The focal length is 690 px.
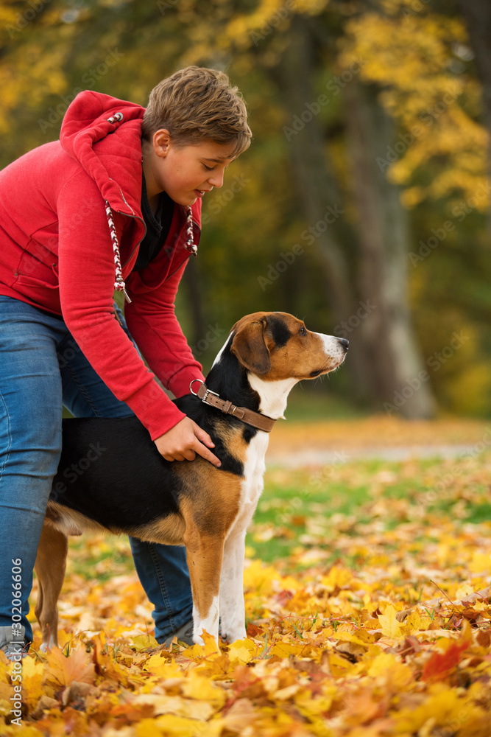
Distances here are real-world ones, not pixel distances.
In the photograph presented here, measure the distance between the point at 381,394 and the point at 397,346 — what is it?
2424mm

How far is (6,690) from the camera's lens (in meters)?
2.49

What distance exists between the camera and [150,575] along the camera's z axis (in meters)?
3.78

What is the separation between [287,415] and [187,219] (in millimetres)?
21363

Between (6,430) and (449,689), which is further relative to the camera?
(6,430)

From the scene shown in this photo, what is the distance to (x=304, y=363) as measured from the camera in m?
3.73

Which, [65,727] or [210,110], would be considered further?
[210,110]

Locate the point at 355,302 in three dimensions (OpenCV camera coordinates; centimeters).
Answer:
(348, -208, 2188)

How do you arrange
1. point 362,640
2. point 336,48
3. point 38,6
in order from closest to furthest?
point 362,640
point 38,6
point 336,48

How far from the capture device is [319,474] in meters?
10.4

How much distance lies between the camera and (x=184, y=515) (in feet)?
10.9

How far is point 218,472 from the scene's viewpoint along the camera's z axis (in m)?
3.30

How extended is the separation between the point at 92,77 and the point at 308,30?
24.2 feet

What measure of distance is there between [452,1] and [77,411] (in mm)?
13448

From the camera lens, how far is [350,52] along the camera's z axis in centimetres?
1520

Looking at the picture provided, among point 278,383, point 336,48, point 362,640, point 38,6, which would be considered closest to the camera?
point 362,640

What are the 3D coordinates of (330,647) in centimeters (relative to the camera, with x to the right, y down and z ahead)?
(34, 113, 281)

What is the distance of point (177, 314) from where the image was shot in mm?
27359

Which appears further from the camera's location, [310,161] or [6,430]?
[310,161]

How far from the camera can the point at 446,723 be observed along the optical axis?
2.05 m

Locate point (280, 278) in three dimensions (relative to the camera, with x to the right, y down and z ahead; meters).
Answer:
(1.60, -4.16, 32.03)

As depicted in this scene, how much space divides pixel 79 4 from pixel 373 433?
39.6 ft

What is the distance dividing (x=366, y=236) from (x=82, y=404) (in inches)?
667
